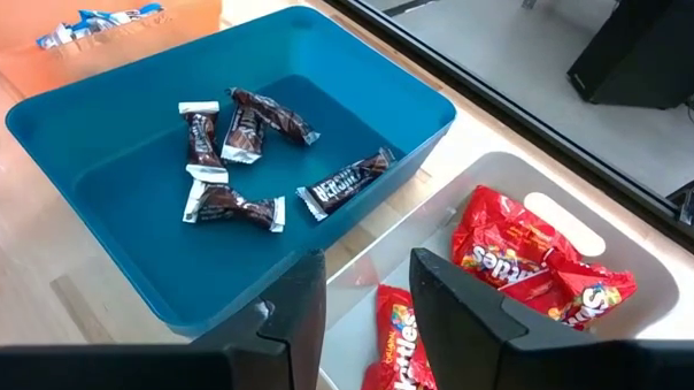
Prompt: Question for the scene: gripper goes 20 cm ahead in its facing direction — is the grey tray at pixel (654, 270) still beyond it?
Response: nope

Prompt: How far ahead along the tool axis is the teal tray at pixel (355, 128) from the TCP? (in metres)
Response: 0.264 m

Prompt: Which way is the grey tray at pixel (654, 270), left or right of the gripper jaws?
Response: right

